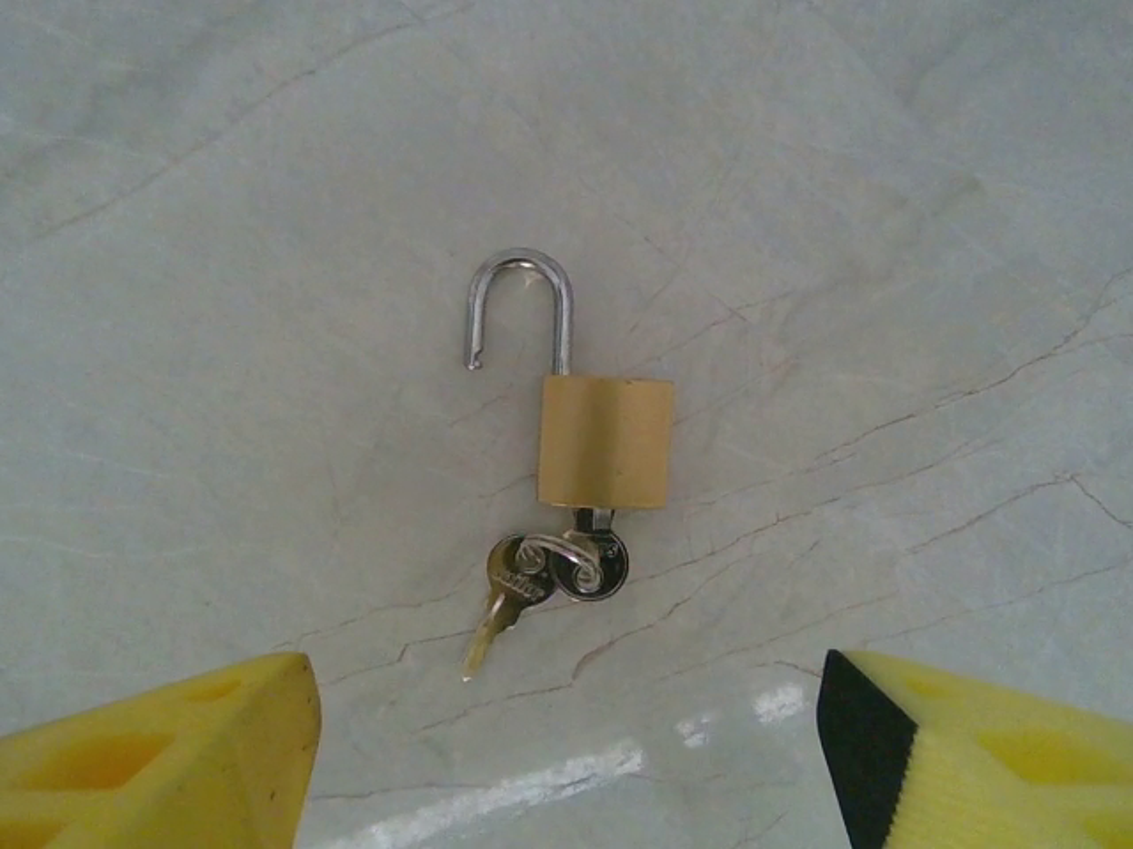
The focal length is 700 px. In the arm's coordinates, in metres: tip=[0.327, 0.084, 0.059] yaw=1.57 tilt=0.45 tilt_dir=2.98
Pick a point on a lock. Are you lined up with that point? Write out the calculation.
Lock: at (604, 439)
Where the gripper would land: (551, 599)
Offset right in the picture ≈ 0.010 m
Offset up in the picture ≈ 0.032 m
Picture right, in the arm's axes = (cos(yaw), sin(yaw)) = (cos(1.57), sin(1.57)) = (0.001, 1.000)
Picture up, in the arm's axes = (-sin(yaw), cos(yaw)) = (-1.000, 0.001)
Move = offset right · picture right + offset up · picture up = 0.010 · (0.001, 1.000) + 0.032 · (-1.000, 0.001) = (-0.032, 0.010) m
Goal = tip + move = (0.327, 0.084) + (-0.032, 0.010) = (0.295, 0.094) m
Length of the move = √((-0.032)² + 0.010²) = 0.034 m
Lined up (within 0.02 m)? 0.034 ≥ 0.02, so no
